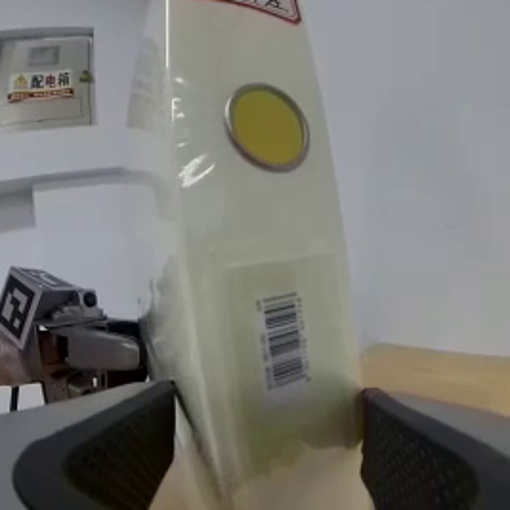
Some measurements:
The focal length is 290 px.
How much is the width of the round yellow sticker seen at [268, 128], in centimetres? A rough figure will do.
3 cm
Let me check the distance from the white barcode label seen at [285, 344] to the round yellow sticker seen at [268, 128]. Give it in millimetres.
75 mm
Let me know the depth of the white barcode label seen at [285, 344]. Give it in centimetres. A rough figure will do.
9 cm
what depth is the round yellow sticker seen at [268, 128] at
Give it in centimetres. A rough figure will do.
10 cm
